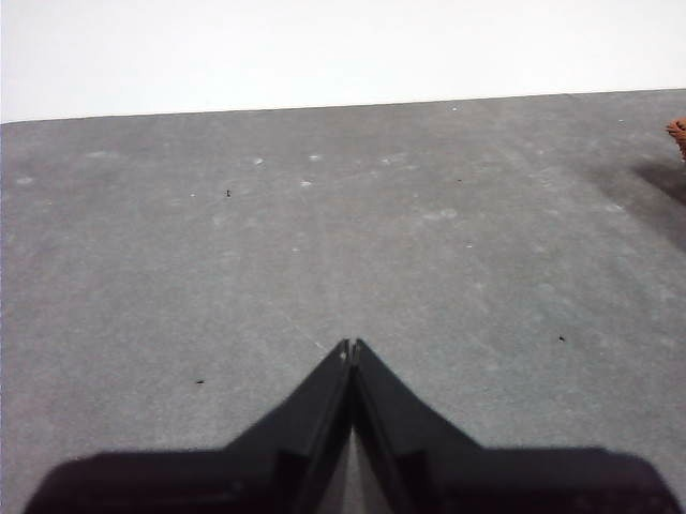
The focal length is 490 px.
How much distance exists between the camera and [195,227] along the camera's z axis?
0.424 meters

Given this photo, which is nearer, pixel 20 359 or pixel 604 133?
pixel 20 359

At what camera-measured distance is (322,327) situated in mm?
314

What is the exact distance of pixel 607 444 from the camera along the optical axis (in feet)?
0.786

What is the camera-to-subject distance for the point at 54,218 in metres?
0.437

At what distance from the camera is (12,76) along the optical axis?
65.3 cm

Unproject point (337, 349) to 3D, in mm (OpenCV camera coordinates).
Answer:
(-4, 23, 122)

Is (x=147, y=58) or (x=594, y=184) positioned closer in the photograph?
(x=594, y=184)

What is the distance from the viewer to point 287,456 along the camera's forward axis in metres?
0.061

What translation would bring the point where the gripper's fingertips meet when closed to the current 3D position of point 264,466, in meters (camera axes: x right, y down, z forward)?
(-0.010, -0.003, -0.078)

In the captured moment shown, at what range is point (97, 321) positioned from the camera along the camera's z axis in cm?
31.9

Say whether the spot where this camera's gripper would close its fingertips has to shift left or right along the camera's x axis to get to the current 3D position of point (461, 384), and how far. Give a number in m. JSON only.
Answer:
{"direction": "right", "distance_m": 0.061}

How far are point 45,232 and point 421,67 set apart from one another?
0.541 m

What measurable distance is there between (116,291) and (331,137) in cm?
35.0

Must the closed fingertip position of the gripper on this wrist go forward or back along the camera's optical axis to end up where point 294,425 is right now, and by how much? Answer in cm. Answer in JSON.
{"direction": "back", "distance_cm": 4.7}

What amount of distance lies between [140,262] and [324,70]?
1.458 ft

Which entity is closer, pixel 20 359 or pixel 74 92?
pixel 20 359

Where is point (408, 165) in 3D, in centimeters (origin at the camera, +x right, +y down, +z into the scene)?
(6.4, -10.2, 53.8)

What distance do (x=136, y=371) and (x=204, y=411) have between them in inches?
2.16

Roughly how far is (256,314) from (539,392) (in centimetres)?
17.9

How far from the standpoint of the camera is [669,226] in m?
0.419

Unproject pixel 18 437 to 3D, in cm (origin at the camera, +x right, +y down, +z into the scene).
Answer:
(-16.7, 9.0, 24.4)

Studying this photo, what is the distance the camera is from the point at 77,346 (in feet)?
0.985

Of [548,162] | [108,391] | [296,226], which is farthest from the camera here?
[548,162]

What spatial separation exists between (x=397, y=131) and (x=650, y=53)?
0.449m

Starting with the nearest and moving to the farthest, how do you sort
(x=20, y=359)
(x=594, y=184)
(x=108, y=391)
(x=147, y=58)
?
(x=108, y=391) → (x=20, y=359) → (x=594, y=184) → (x=147, y=58)

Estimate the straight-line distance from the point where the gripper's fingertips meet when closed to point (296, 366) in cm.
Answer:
16.0
